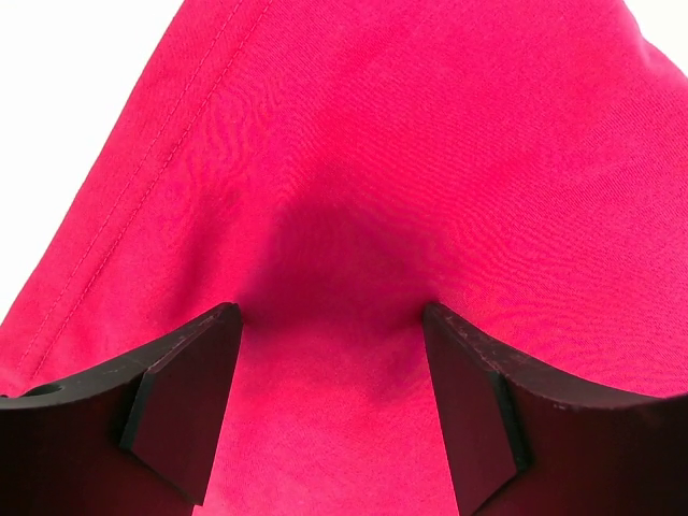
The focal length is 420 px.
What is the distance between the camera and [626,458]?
49 millimetres

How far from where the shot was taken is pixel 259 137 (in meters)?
0.13

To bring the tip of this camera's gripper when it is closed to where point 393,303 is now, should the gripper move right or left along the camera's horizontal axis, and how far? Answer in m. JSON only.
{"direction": "right", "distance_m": 0.022}

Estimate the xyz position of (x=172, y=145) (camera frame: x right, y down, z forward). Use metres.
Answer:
(-0.057, -0.038, 0.136)

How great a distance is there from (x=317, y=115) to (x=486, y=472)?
0.347 ft

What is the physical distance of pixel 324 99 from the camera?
12.8cm

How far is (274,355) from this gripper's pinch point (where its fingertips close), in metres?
0.03

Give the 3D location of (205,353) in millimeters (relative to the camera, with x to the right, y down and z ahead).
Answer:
(-39, 25, 116)

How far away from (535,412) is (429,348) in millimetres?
82

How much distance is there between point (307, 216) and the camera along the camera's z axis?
0.14 metres

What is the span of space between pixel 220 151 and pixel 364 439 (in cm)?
11.7

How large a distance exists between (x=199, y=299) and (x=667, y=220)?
6.15 inches

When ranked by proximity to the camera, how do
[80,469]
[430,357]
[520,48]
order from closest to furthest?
[80,469] → [520,48] → [430,357]

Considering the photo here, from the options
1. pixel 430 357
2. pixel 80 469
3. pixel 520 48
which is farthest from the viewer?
pixel 430 357

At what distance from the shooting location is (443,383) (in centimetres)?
12.7

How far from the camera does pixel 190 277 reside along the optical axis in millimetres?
146

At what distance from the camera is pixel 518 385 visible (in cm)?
7.4

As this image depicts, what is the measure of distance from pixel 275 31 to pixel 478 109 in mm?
65

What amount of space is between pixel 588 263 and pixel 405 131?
0.07m

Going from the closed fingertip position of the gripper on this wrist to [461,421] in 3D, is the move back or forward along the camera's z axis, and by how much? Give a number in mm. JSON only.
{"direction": "back", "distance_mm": 43}

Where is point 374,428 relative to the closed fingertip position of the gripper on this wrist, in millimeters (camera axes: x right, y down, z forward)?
(16, 47, 11)

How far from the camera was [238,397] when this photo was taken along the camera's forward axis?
0.527 ft

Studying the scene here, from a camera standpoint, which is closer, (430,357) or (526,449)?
(526,449)

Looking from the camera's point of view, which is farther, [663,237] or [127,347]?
[127,347]

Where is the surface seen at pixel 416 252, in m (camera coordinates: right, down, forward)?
(0.023, -0.004, 0.140)

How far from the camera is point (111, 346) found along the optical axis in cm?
15.5
